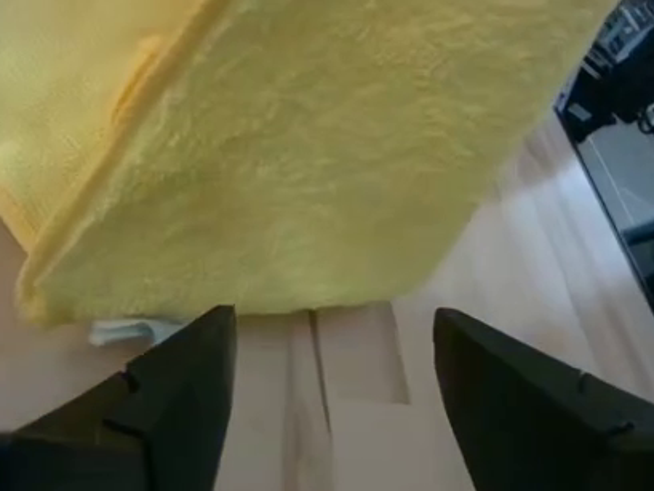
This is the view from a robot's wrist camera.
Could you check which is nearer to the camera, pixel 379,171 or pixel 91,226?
Pixel 91,226.

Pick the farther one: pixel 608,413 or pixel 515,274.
Pixel 515,274.

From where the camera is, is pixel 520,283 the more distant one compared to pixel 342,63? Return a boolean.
True

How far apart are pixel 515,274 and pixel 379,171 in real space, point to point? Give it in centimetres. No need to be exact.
20 cm.

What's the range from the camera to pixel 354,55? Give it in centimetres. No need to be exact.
11 cm.

